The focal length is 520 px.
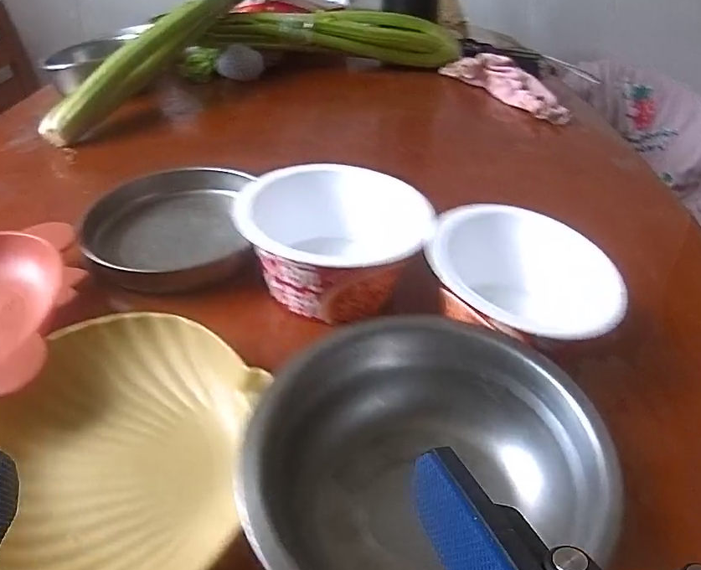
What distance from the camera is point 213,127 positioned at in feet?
1.662

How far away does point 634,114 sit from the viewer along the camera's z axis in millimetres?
1131

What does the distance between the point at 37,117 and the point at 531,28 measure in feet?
3.909

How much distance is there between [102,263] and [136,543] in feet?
0.563

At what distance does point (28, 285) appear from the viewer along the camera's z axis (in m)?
0.280

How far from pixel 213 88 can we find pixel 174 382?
0.491 m

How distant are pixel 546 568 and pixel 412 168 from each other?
0.406m

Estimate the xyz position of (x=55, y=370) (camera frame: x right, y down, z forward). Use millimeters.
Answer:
(-142, 42, 220)

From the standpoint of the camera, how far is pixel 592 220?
41.3 centimetres

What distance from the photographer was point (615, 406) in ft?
0.843

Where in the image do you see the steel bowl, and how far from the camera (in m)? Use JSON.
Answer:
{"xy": [347, 489], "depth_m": 0.205}

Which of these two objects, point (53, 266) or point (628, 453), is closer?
point (628, 453)

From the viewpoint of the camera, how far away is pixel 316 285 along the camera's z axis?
26.3 cm

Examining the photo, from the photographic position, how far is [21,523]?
0.164 meters

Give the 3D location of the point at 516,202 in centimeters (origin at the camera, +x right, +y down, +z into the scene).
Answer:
(14.3, -6.9, 42.2)

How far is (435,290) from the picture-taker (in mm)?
320

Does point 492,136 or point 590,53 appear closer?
point 492,136

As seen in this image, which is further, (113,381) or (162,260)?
(162,260)
